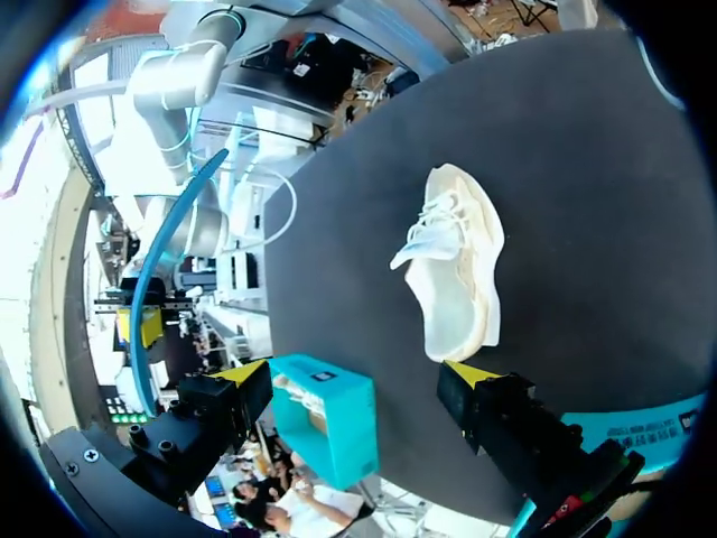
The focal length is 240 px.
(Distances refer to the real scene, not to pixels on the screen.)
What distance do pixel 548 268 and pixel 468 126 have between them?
268mm

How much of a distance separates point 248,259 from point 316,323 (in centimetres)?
307.5

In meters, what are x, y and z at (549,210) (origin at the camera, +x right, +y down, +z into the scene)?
(0.268, -0.090, 0.239)

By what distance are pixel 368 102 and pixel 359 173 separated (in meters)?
1.520

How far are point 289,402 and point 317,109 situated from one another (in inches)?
81.84

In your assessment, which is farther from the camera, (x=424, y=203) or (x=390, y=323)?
(x=390, y=323)

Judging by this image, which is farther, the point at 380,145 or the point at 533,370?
the point at 380,145

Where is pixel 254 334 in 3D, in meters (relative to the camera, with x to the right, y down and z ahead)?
(-1.130, 0.667, 2.418)

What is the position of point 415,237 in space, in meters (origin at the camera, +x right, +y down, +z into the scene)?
(0.072, -0.046, 0.283)

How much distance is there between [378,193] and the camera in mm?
490

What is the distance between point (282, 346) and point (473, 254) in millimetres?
838

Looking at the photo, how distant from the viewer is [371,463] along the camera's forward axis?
47.8 centimetres

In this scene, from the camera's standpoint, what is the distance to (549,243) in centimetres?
24.4

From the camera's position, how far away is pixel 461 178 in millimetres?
290

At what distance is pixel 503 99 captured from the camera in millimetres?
257

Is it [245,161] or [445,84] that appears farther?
[245,161]

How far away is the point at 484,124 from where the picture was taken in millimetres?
296

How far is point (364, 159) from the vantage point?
20.34 inches

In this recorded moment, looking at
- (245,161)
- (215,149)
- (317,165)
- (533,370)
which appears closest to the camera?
(533,370)

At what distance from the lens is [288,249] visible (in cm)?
82.7

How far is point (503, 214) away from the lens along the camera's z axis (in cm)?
29.5

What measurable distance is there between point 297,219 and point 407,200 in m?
0.451

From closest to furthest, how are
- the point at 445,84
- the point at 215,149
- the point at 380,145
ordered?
the point at 445,84 → the point at 380,145 → the point at 215,149
